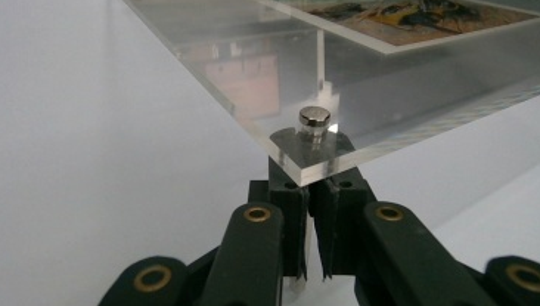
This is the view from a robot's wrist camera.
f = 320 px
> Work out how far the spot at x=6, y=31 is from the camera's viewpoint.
19.0 cm
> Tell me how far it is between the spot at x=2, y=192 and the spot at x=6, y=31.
12.1 cm
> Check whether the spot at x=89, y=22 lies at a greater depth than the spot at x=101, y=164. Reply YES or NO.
YES
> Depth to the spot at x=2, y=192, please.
12.6 cm
